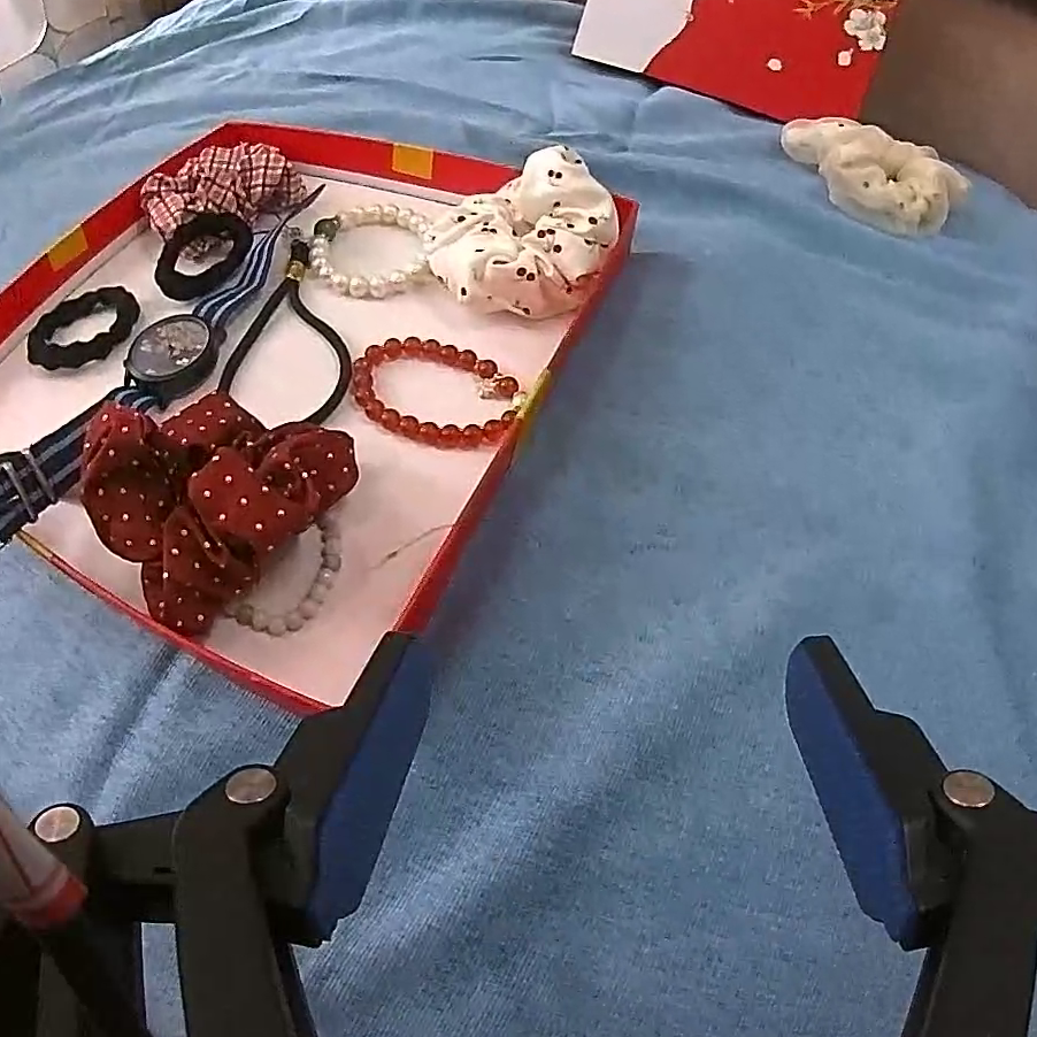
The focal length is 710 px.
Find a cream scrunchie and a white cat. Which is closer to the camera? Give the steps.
Cream scrunchie: pixel (525, 246), depth ~ 28.1 cm
White cat: pixel (628, 23), depth ~ 48.3 cm
Depths: 28.1 < 48.3
Answer: cream scrunchie
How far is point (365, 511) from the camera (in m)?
0.23
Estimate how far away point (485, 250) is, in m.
0.28
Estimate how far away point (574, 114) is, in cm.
43.8
